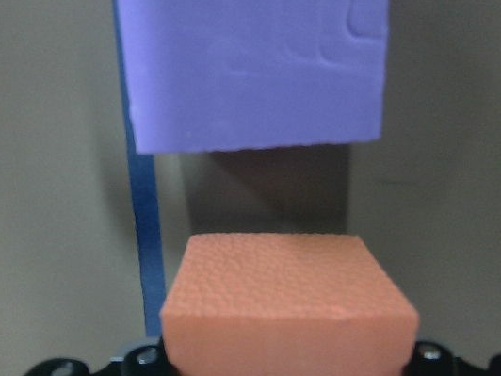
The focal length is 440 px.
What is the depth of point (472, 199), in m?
0.170
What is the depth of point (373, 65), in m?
0.097
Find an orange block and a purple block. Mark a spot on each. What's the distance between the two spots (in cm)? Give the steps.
Orange block: pixel (289, 318), depth ≈ 9.5 cm
Purple block: pixel (251, 64), depth ≈ 9.6 cm
Difference in the image plane ≈ 5.5 cm
Depth difference = 9.6 - 9.5 = 0.1 cm
Total distance = √(difference in the image plane² + depth difference²) = √(5.5² + 0.1²) = 5.5 cm
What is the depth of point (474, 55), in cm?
15.6
